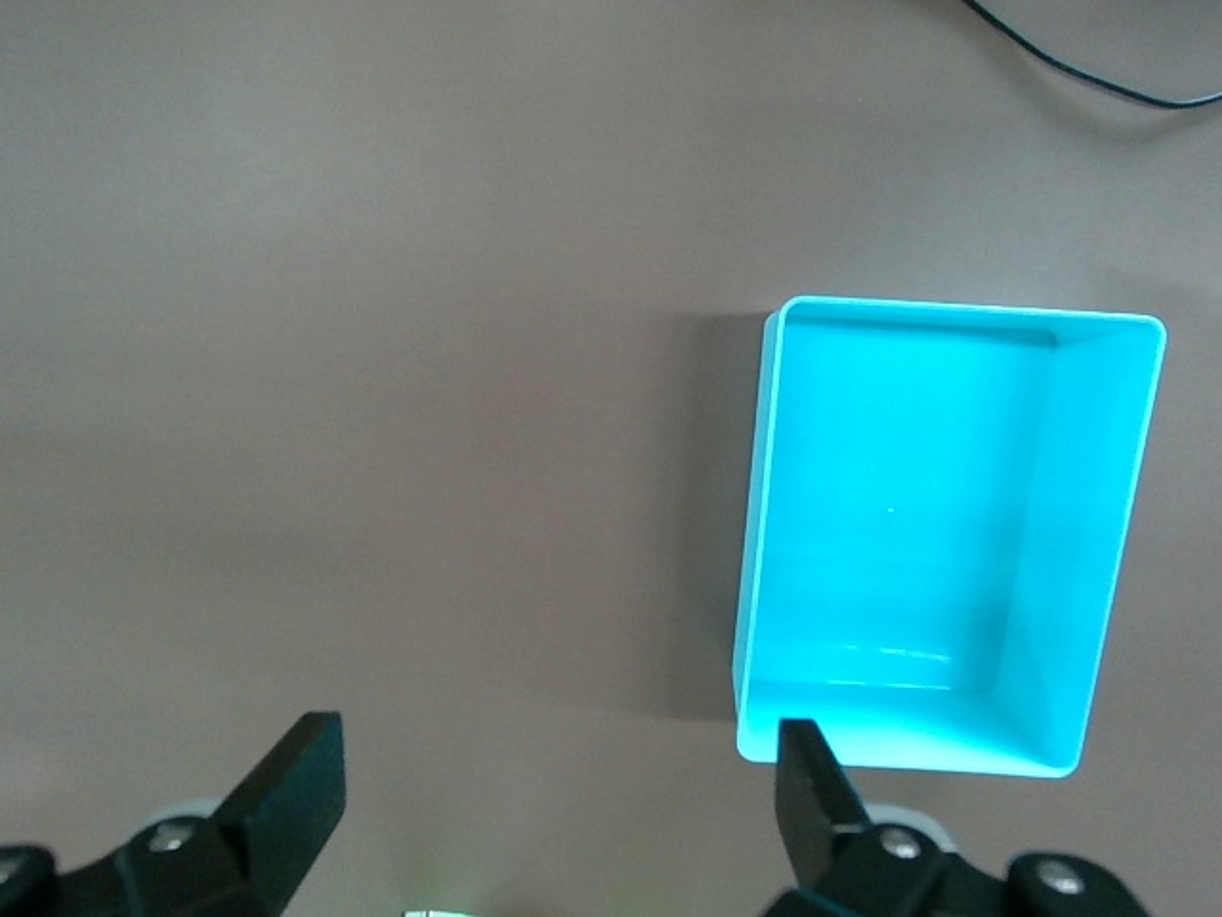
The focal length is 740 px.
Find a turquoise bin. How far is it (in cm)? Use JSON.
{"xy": [948, 457], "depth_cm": 57.6}
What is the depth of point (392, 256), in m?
0.56
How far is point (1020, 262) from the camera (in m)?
0.55
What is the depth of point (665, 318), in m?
0.56
